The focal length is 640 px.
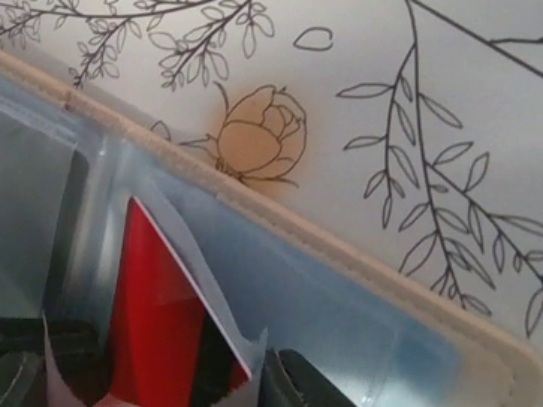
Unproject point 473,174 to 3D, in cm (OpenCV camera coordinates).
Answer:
(2.9, -0.5, 10.1)

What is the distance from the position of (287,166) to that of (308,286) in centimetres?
2.1

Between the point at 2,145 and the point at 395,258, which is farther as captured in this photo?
the point at 2,145

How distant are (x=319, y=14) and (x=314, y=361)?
0.059m

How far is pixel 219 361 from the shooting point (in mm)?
125

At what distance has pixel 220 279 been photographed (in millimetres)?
121

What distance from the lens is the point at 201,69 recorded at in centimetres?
12.1

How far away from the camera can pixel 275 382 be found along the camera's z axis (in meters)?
0.091

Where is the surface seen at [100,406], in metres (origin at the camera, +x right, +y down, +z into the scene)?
(-0.036, 0.043, 0.134)

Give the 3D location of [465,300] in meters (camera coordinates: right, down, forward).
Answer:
(0.028, 0.014, 0.105)

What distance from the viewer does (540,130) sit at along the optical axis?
0.313 feet

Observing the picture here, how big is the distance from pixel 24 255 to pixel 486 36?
10.3cm

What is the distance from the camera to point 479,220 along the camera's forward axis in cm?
10.2

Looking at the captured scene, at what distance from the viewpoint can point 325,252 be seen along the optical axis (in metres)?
0.115

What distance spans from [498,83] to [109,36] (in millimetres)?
76

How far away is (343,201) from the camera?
0.112 m

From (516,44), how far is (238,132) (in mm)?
47

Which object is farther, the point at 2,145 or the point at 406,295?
the point at 2,145

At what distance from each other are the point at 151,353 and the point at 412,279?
54mm

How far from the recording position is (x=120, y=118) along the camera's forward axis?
5.14 inches
